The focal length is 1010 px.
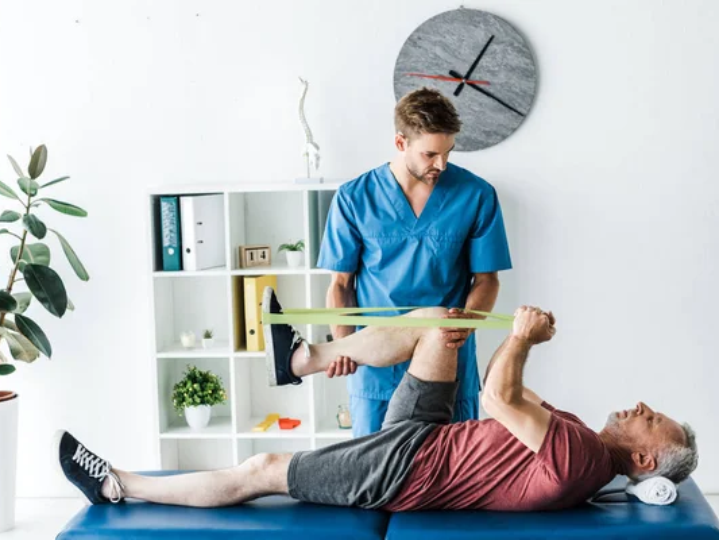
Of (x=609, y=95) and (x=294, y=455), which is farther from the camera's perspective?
(x=609, y=95)

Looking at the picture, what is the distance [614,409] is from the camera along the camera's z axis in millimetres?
3728

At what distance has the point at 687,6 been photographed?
354 cm

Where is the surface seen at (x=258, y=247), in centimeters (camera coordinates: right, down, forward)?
(-37, -8, 370)

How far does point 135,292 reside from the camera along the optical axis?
151 inches

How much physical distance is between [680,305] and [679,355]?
184mm

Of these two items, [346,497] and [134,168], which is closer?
[346,497]

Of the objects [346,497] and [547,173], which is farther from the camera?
[547,173]

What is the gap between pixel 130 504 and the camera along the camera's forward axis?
2473 millimetres

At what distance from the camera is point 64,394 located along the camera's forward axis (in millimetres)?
3906

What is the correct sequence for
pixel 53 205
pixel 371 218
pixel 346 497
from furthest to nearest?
pixel 53 205 > pixel 371 218 > pixel 346 497

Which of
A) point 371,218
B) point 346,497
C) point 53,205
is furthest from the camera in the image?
point 53,205

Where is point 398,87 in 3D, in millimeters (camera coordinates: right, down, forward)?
(140, -653, 3624)

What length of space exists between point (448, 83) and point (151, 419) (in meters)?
1.68

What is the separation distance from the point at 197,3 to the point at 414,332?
1.73m

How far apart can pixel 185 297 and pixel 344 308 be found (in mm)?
1365

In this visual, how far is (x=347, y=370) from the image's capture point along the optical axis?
2.63 metres

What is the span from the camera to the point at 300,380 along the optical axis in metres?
2.70

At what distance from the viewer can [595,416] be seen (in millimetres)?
3721

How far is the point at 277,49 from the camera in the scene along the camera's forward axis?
12.1 feet

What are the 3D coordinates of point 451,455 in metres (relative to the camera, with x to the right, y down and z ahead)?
(0.22, 0.44, 2.40)

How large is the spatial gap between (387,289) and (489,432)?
598 mm

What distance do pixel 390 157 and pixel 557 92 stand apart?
2.08ft
